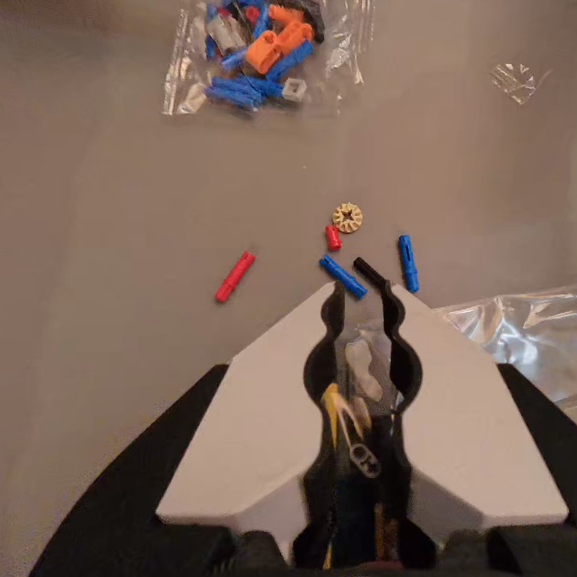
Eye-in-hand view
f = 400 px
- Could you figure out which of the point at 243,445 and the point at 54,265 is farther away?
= point at 54,265
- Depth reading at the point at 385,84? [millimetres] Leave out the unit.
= 186
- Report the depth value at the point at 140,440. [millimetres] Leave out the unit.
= 80
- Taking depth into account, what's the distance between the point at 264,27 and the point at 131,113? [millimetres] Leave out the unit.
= 70
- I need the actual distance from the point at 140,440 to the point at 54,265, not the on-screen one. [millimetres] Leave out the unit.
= 143
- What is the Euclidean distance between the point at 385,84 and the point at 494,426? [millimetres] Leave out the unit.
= 165
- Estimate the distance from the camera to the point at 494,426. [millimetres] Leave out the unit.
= 70
